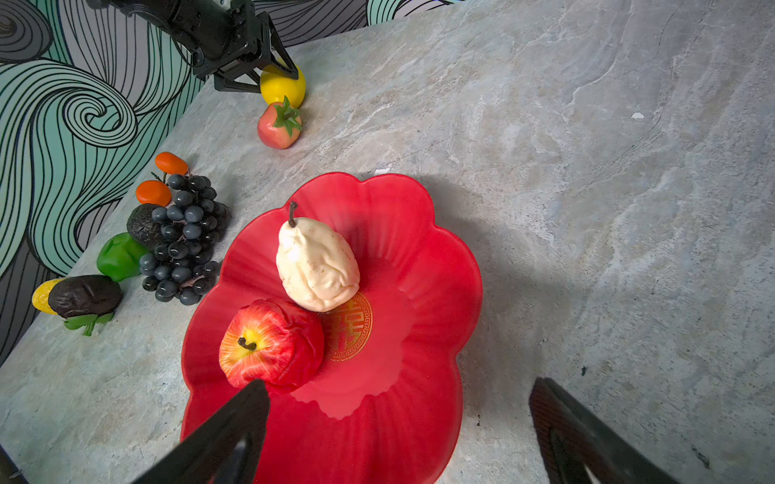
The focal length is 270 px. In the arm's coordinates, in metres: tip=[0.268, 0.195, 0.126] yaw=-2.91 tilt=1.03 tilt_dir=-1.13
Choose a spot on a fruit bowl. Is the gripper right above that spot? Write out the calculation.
Fruit bowl: pixel (369, 424)
Going straight down, the gripper lands at: (440, 401)
Gap right in the image ≈ -0.057 m
Gap up in the image ≈ -0.012 m
Image right, in the arm's axes = (cos(yaw), sin(yaw)) = (cos(-2.91), sin(-2.91)) = (-0.973, -0.230)
Image up, in the arm's axes = (-sin(yaw), cos(yaw)) = (0.230, -0.973)
Move = gap right · image right + gap up · image up = -0.057 · (-0.973, -0.230) + (-0.012) · (0.230, -0.973) = (0.053, 0.025) m
Target = tip + move = (0.268, 0.195) + (0.053, 0.025) = (0.321, 0.220) m
Length of the move = √(0.053² + 0.025²) = 0.059 m
Lined up (within 0.02 m)? 0.059 ≥ 0.02, so no
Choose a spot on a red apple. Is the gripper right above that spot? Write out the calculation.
Red apple: pixel (273, 341)
Going straight down, the gripper lands at: (440, 401)
Gap right in the image ≈ -0.115 m
Gap up in the image ≈ 0.035 m
Image right, in the arm's axes = (cos(yaw), sin(yaw)) = (cos(-2.91), sin(-2.91)) = (-0.973, -0.230)
Image up, in the arm's axes = (-sin(yaw), cos(yaw)) = (0.230, -0.973)
Move = gap right · image right + gap up · image up = -0.115 · (-0.973, -0.230) + 0.035 · (0.230, -0.973) = (0.120, -0.008) m
Target = tip + move = (0.268, 0.195) + (0.120, -0.008) = (0.388, 0.187) m
Length of the move = √(0.120² + (-0.008)²) = 0.120 m
Lined up (within 0.02 m)? 0.120 ≥ 0.02, so no
